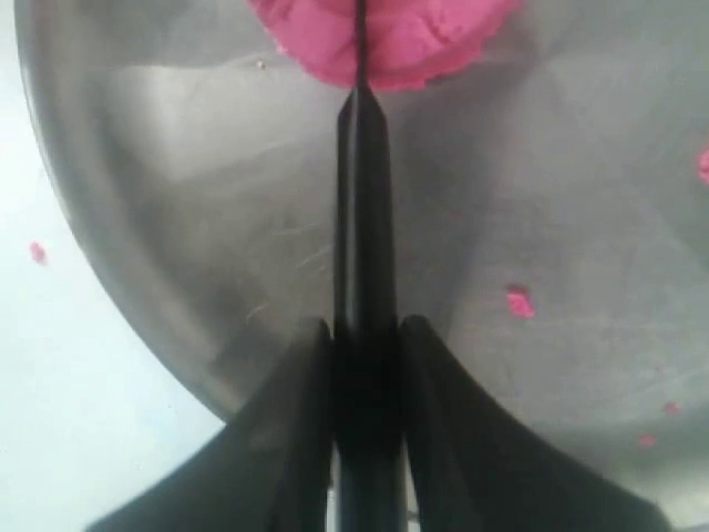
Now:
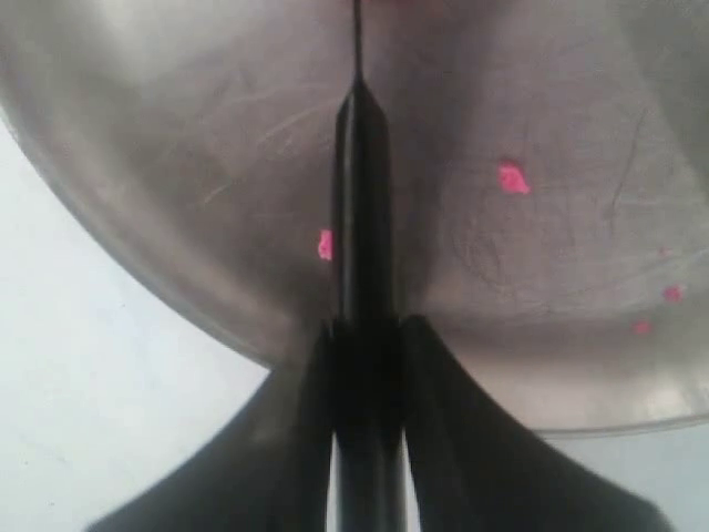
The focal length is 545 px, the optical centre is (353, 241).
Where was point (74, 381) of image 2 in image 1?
[114, 478]
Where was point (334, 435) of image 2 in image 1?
on the gripper
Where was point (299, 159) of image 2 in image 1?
[331, 285]
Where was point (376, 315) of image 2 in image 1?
moved
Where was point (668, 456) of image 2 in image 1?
out of view
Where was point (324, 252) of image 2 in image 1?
hidden
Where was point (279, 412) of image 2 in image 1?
on the gripper
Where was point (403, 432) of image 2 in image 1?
on the gripper
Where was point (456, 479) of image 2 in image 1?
on the gripper
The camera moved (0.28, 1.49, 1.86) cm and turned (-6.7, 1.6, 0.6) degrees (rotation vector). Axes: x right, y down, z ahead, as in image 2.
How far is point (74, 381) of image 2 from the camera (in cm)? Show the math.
Match in image 1: (114, 478)
Lens distortion: small
With the camera's turn undone = (114, 478) rotated by (6.7, -1.6, -0.6) degrees = (108, 410)
Shift in x = 108 - 74 = 34 px
Pixels from centre = 108 - 353 = -245 px
Depth = (focal length * move right - pixels from centre * move ahead) / shift = (545 * 0.28 - (-245) * 1.86) / 34 = (152.6 - (-455.7)) / 34 = 608.3 / 34 = 17.9 cm
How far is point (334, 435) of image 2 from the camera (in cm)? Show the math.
Match in image 1: it moves with the camera, so can't triangulate
Estimated depth: about 7.8 cm
